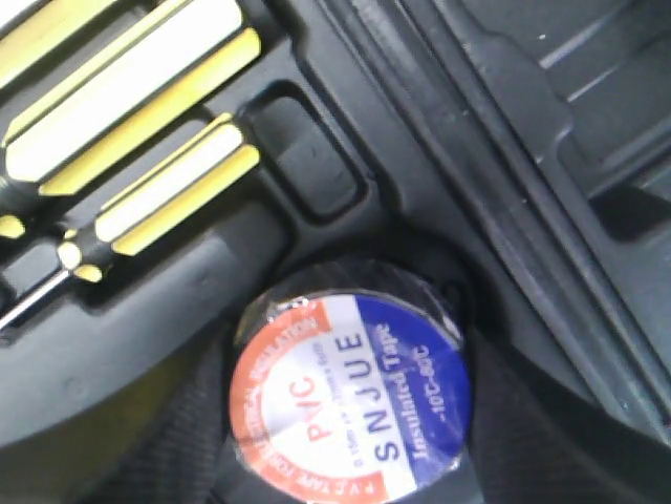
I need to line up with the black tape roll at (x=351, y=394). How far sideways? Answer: right: 2 millimetres
